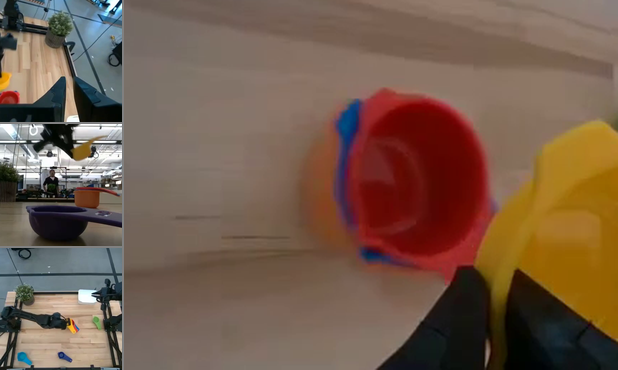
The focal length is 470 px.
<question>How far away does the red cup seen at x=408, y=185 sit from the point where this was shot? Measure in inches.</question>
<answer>roughly 10.0in</answer>
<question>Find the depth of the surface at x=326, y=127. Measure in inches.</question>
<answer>roughly 10.3in</answer>
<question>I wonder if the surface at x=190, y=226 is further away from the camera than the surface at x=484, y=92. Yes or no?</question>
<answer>no</answer>
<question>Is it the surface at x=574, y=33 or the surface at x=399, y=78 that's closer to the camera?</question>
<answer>the surface at x=399, y=78</answer>
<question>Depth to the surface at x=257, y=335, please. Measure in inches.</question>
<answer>roughly 9.6in</answer>
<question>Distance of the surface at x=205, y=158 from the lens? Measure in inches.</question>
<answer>roughly 9.3in</answer>
